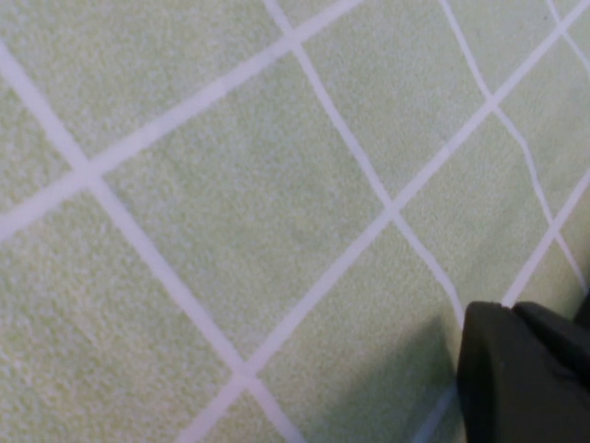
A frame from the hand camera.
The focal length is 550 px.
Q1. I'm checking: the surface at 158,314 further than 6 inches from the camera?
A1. nope

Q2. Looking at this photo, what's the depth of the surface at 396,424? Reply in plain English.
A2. The distance from the camera to the surface at 396,424 is 10.9 centimeters.

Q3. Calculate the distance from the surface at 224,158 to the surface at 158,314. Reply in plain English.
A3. Measured point to point, the surface at 224,158 and the surface at 158,314 are 2.8 centimeters apart.

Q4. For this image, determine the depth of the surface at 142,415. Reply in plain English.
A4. The z-distance from the camera to the surface at 142,415 is 8.1 centimeters.

